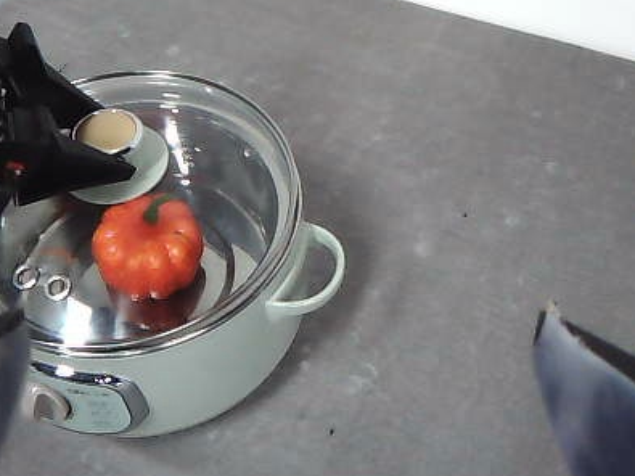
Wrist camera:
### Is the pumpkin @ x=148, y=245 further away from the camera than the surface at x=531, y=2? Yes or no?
no

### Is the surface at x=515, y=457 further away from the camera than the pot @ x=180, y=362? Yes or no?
yes

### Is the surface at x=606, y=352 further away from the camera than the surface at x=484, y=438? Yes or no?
no

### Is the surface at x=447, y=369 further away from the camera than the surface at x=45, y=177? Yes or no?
yes

